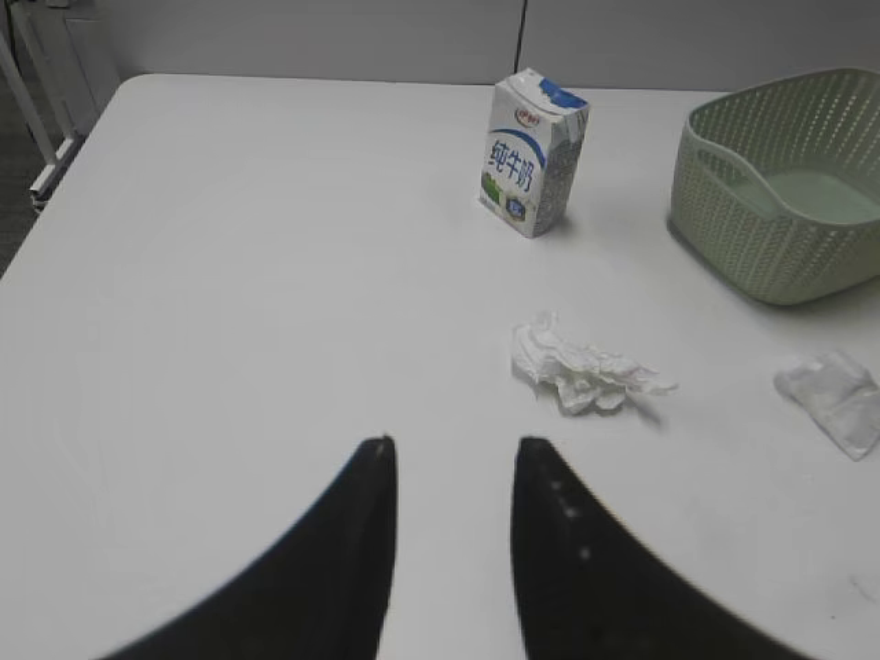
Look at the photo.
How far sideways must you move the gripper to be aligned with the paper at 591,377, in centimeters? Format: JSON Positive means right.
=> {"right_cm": 8.5}
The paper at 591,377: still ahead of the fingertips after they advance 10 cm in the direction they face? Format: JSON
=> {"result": true}
